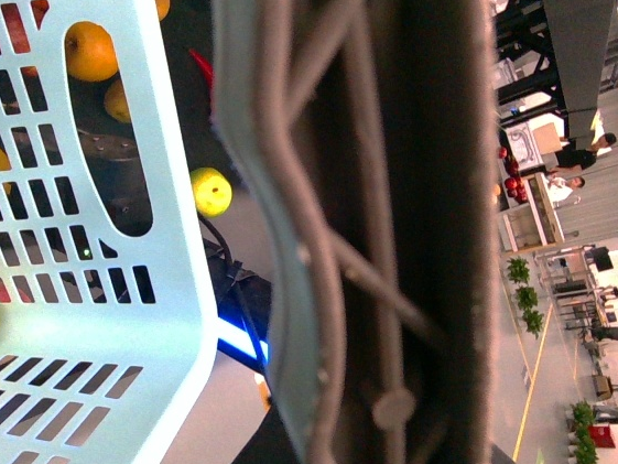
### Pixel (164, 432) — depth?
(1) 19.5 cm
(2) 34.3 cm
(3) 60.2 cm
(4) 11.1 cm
1

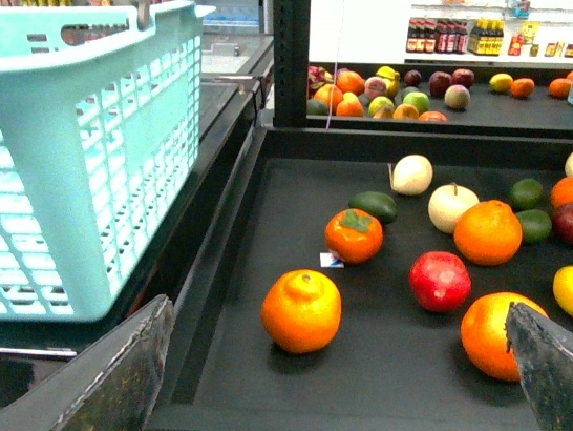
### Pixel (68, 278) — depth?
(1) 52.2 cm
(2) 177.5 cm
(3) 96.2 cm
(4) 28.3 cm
4

